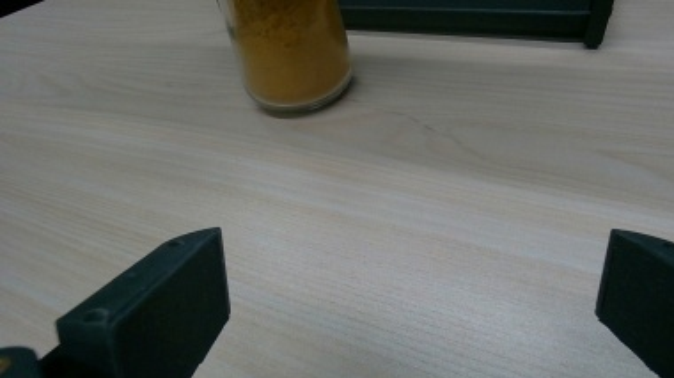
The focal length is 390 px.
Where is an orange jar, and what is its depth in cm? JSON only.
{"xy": [288, 36], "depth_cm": 25.6}
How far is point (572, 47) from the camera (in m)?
0.313
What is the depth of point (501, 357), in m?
0.163
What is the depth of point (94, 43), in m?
0.453
